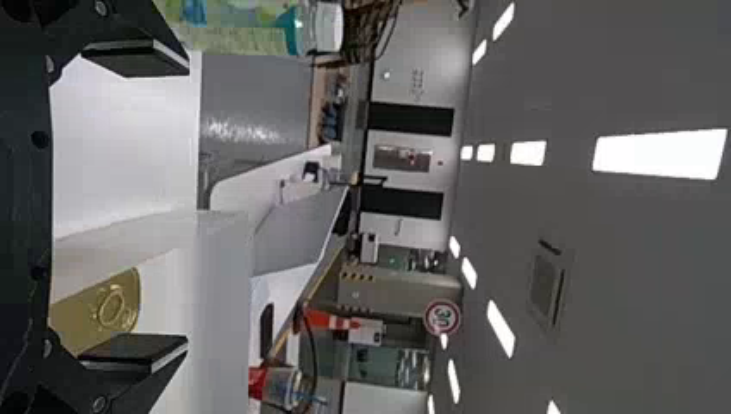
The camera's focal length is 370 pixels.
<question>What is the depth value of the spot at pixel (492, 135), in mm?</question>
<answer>About 6980 millimeters from the camera.</answer>
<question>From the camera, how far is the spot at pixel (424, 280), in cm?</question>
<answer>Depth: 814.5 centimeters.</answer>
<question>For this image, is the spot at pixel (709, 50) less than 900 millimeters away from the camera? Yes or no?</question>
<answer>no</answer>
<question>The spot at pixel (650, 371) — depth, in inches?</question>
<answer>Approximately 89.1 inches.</answer>
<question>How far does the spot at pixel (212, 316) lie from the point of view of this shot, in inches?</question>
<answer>It's roughly 17.1 inches from the lens.</answer>
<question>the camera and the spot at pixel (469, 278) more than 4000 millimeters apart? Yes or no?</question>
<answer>yes</answer>
